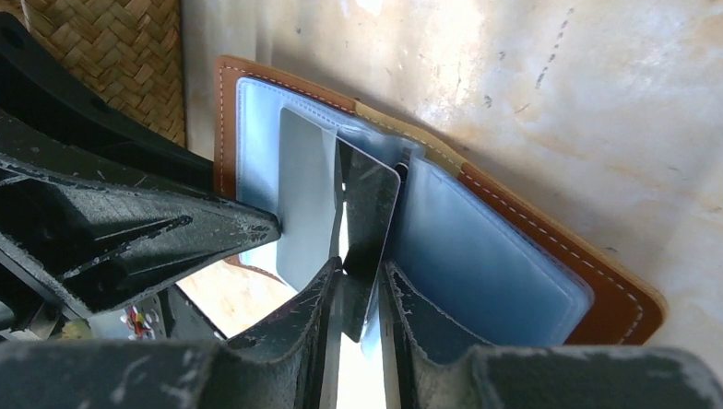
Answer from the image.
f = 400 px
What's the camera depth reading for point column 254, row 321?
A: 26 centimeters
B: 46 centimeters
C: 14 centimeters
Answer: A
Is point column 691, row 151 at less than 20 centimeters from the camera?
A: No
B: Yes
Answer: B
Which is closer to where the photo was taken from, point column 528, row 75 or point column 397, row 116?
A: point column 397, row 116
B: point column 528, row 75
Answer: B
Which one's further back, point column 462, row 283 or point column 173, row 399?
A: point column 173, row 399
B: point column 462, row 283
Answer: B
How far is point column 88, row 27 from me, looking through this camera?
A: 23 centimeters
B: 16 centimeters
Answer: B
